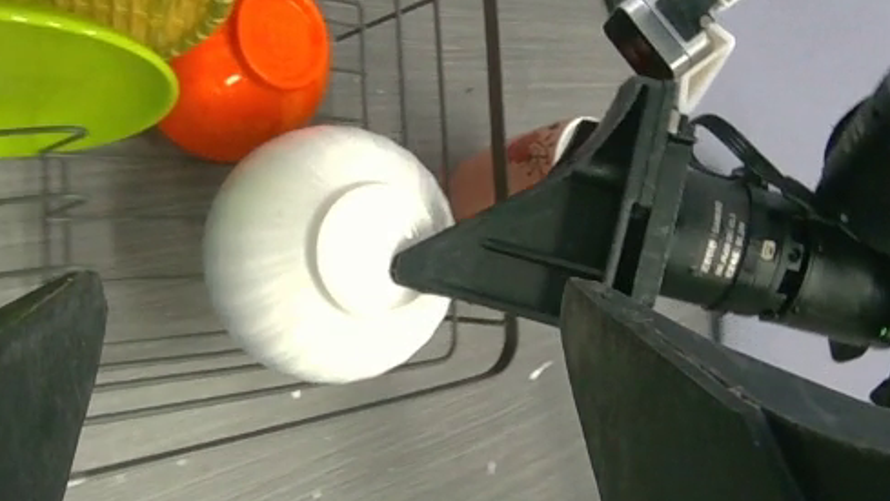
Operator: Would you be wrong to say the orange bowl at <255, 70> is in neither the centre nor the right of the picture?
Robot: no
Operator: To get the orange bowl at <255, 70> more centred, should the arm rotate the camera a bit right?
Robot: no
Operator: Would a rule saying the gripper must be to the left of the cup at <534, 152>, in the camera's view, be satisfied?
Robot: yes
